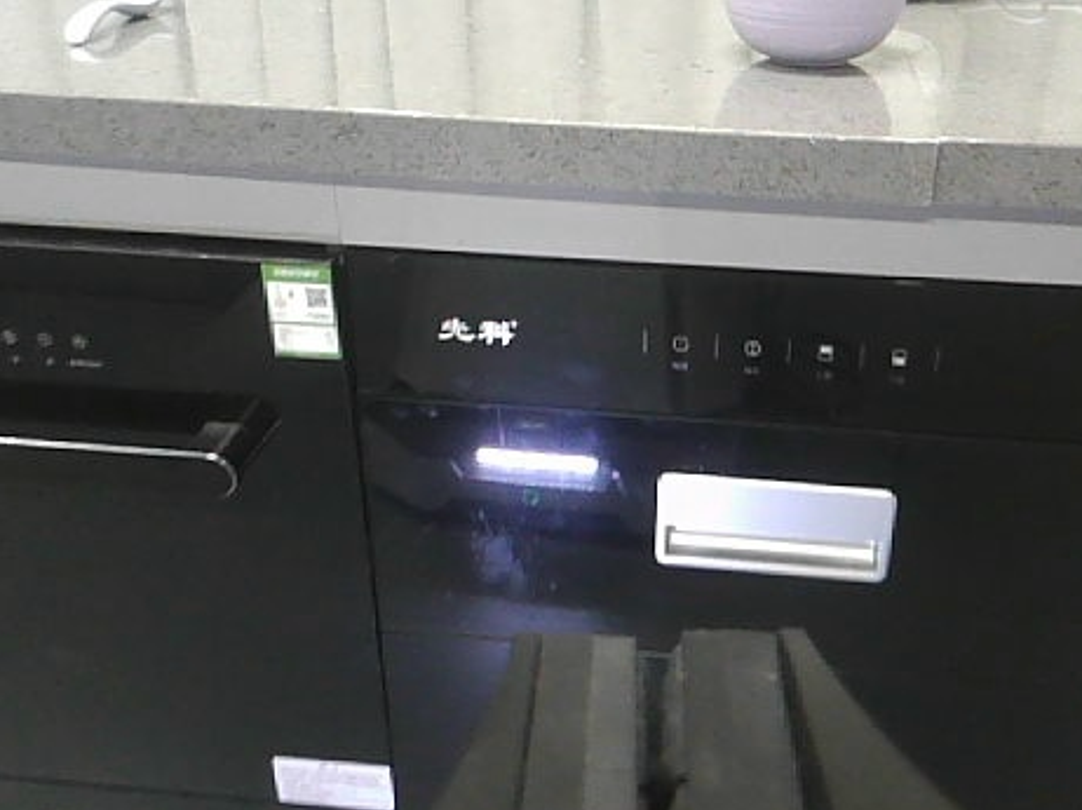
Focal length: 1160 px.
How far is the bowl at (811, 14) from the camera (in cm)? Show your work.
Real size ≈ 11.4 cm
Opposite edges: (728, 14), (897, 14)
Size in pixels = 897 − 728 = 169 px
Depth = focal length × real size ÷ size in pixels = 1160 × 11.4 ÷ 169 = 78.2 cm
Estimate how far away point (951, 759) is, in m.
0.901
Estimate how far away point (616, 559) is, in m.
0.840
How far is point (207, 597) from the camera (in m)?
0.887
